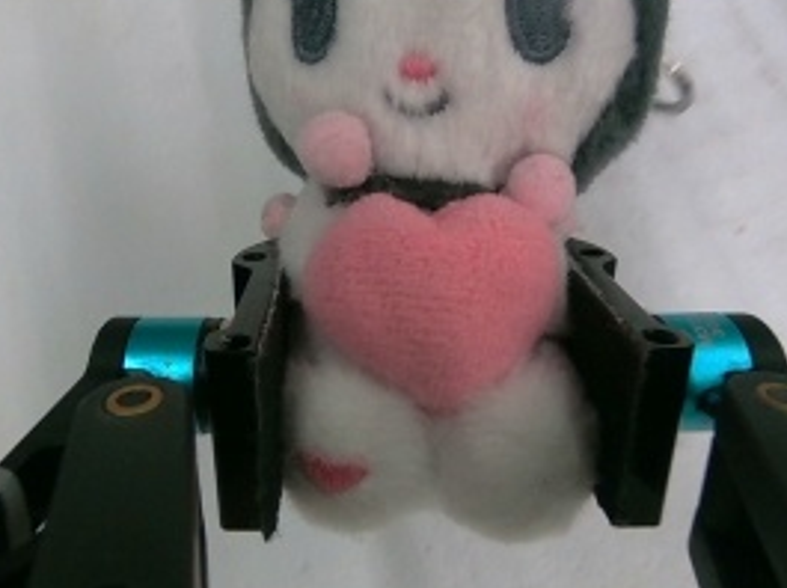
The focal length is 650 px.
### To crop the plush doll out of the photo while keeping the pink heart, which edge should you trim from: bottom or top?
top

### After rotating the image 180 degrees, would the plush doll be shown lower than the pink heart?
yes

